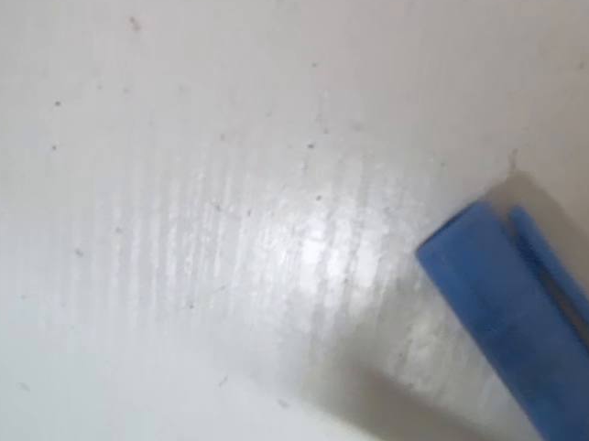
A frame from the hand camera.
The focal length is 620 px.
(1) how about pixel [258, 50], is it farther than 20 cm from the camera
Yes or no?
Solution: No.
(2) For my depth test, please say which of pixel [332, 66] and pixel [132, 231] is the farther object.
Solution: pixel [132, 231]
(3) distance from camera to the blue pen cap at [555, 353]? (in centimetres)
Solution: 8.9
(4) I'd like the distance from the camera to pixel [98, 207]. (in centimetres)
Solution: 13.0
